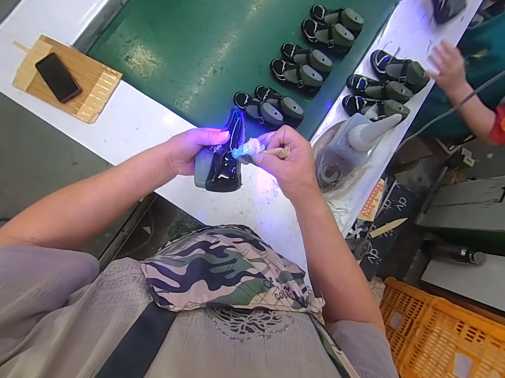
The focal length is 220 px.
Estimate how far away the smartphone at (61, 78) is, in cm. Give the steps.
Edge pixels: (43, 57), (72, 99)
True size across the line of sight ≈ 16.2 cm
Apparent size = sqrt((72 - 43)^2 + (99 - 57)^2) = 51 px
Distance from the camera = focal length * true size / apparent size = 220 * 16.2 / 51 = 69.9 cm
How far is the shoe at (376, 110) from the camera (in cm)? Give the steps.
Edge pixels: (341, 103), (410, 112)
True size across the line of sight ≈ 21.9 cm
Apparent size = sqrt((410 - 341)^2 + (112 - 103)^2) = 70 px
Distance from the camera = focal length * true size / apparent size = 220 * 21.9 / 70 = 68.8 cm
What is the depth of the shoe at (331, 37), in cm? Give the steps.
Edge pixels: (301, 23), (352, 46)
True size across the line of sight ≈ 19.6 cm
Apparent size = sqrt((352 - 301)^2 + (46 - 23)^2) = 56 px
Distance from the camera = focal length * true size / apparent size = 220 * 19.6 / 56 = 77.0 cm
